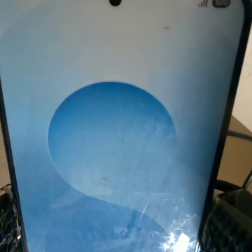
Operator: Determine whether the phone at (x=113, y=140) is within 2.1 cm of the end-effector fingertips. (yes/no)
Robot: No.
